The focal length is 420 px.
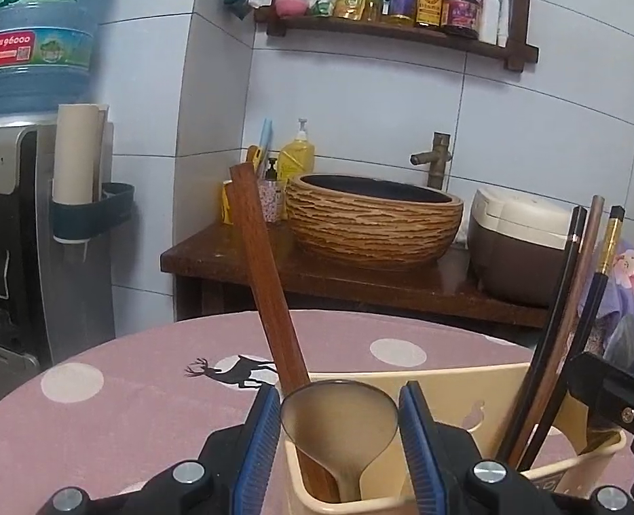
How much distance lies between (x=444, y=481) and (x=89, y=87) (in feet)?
3.095

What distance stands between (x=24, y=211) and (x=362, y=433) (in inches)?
26.91

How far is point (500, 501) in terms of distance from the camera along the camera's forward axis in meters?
0.060

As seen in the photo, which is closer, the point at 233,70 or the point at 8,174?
the point at 8,174

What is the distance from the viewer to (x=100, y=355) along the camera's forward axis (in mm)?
415

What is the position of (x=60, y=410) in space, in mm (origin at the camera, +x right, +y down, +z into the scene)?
(-243, 137, 317)

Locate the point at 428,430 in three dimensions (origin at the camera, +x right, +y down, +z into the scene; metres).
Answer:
(0.026, 0.040, 0.088)

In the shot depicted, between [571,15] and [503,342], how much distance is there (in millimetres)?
1039

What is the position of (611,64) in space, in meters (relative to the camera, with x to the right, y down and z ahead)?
(0.873, -0.608, 0.926)

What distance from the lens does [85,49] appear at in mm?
654

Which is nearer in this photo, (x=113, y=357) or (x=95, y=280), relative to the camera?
(x=113, y=357)

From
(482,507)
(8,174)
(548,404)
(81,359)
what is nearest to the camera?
(482,507)

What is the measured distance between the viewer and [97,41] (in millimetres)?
732

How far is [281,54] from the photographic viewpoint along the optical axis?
1078 mm

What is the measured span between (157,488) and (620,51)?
144.3 cm

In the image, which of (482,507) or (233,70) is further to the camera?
(233,70)

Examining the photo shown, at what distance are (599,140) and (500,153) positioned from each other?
33.5cm

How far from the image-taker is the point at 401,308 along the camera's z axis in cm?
73.3

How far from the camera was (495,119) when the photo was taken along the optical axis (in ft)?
3.426

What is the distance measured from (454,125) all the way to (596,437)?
1.059 meters

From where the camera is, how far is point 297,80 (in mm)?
1093

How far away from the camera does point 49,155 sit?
591 millimetres

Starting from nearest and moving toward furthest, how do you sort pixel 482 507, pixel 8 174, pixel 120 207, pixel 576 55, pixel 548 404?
pixel 482 507
pixel 548 404
pixel 8 174
pixel 120 207
pixel 576 55
